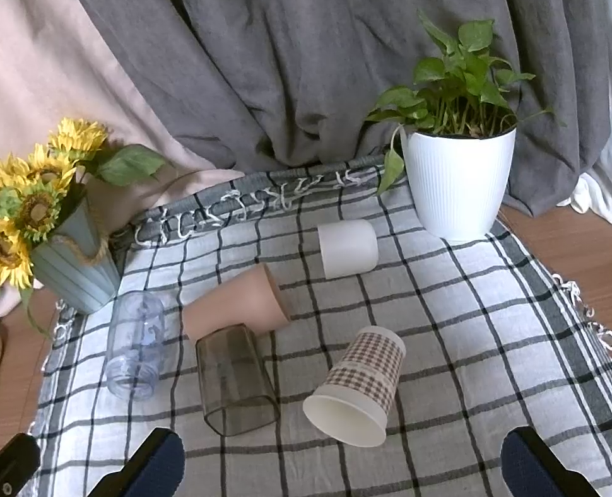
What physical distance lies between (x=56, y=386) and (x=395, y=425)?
1.528 ft

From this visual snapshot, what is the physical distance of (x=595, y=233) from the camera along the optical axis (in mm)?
452

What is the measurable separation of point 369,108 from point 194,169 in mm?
312

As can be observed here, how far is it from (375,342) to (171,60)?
437 millimetres

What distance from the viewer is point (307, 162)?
24.83 inches

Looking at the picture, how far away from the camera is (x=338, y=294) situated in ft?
1.509

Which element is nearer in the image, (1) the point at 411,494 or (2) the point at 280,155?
(1) the point at 411,494

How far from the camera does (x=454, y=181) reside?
42.0cm

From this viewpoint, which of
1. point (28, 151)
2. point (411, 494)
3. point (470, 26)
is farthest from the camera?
point (28, 151)

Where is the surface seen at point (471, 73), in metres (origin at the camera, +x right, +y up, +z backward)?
(0.156, 0.181, -0.335)

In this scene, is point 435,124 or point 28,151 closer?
point 435,124

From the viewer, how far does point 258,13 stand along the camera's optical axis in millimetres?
459

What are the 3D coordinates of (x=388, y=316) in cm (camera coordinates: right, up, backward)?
(9.1, -7.4, -42.0)

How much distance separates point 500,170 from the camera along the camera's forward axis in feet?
1.344

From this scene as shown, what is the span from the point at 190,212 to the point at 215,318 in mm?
284

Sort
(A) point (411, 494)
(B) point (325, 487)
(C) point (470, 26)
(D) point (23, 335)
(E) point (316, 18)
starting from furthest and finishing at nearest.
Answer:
1. (D) point (23, 335)
2. (E) point (316, 18)
3. (C) point (470, 26)
4. (B) point (325, 487)
5. (A) point (411, 494)

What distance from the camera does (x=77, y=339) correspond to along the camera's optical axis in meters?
0.518

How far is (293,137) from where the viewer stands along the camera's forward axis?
597mm

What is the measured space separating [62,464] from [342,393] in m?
0.370

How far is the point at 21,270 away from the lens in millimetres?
386

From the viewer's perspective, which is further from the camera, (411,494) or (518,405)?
(518,405)

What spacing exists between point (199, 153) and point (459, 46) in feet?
1.485

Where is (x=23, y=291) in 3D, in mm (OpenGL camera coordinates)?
(-368, -35, -405)
